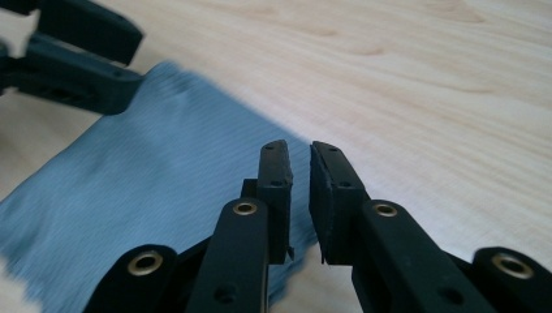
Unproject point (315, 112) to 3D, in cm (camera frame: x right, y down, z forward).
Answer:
(2.3, -2.5, 15.6)

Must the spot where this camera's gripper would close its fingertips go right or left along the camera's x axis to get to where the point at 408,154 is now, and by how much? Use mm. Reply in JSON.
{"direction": "right", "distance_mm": 58}

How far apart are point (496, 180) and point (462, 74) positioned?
6.8 centimetres

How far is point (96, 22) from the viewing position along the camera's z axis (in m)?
0.128

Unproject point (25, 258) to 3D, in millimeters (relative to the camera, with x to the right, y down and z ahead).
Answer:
(-109, 44, 122)

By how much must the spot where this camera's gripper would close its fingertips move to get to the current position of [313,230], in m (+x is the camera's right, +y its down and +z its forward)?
(0.006, 0.021, 0.002)

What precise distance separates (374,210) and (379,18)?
0.562 feet

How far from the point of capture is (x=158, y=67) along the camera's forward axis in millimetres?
155

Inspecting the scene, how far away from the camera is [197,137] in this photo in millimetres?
145

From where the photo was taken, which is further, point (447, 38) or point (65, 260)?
point (447, 38)

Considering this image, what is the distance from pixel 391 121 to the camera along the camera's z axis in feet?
0.497

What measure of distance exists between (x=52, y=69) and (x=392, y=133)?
5.97 inches

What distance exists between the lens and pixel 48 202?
0.132 meters

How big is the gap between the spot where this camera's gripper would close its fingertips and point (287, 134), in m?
0.041

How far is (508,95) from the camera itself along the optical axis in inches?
6.19

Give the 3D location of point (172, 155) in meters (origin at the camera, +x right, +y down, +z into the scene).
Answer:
(-0.051, -0.001, 0.141)

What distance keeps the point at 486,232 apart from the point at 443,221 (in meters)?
0.018

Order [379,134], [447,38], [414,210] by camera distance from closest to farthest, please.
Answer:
[414,210] → [379,134] → [447,38]

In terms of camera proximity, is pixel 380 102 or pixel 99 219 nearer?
pixel 99 219

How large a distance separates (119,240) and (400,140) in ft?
0.469

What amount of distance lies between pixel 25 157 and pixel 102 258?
0.261 ft

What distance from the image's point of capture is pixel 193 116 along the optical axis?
15.0cm

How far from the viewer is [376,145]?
145 millimetres

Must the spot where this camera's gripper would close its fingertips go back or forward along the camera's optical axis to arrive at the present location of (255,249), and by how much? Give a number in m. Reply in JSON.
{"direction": "back", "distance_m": 0.056}

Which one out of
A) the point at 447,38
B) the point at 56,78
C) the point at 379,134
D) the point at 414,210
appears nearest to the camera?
the point at 56,78

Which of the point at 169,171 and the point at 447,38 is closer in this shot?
the point at 169,171

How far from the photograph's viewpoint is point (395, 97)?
6.28 inches
